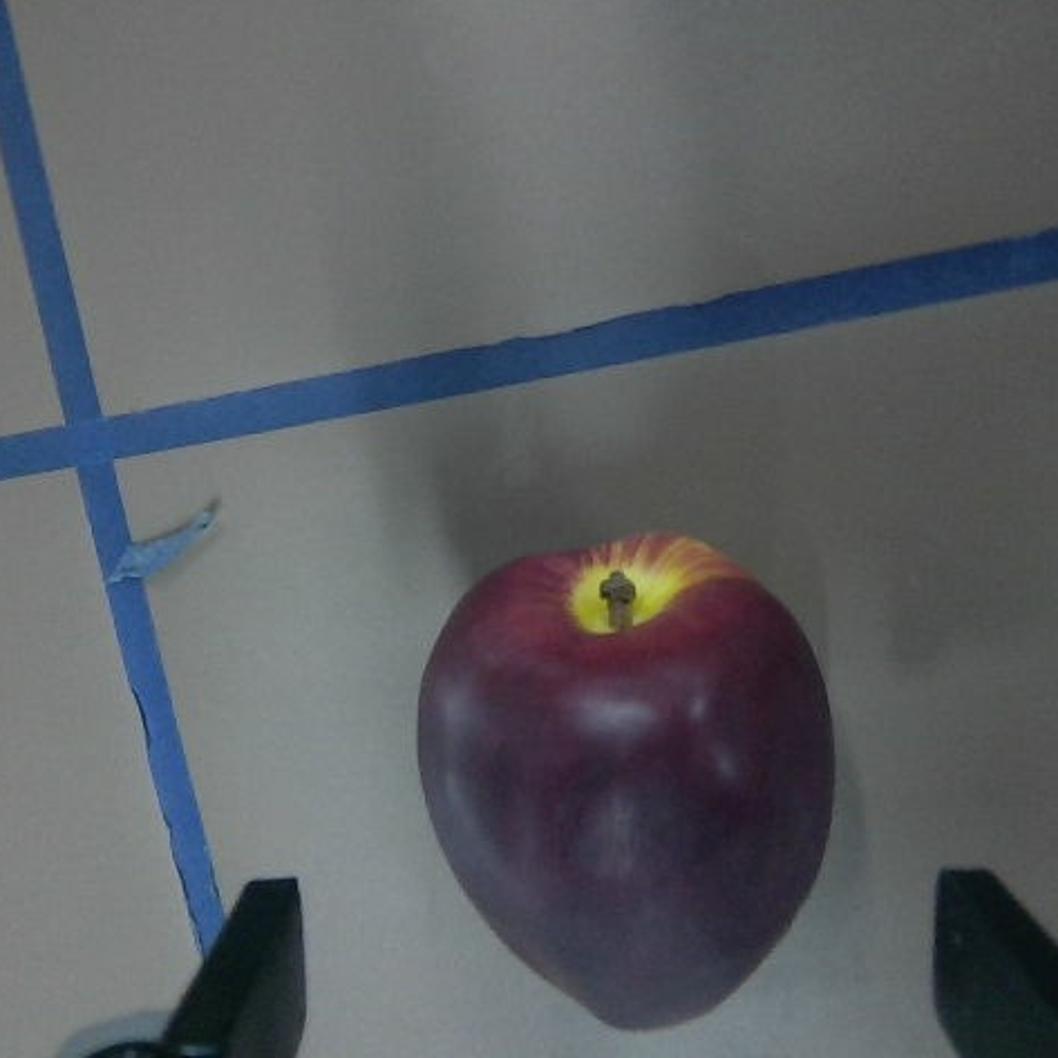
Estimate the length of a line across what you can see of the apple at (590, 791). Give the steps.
Physical size ≈ 7.4 cm
Opposite edges: (432, 823), (831, 745)
Size in pixels = √((831 - 432)² + (823 - 745)²) = 407 px
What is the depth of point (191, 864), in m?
0.259
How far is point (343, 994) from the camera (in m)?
0.259
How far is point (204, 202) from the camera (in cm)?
23.1
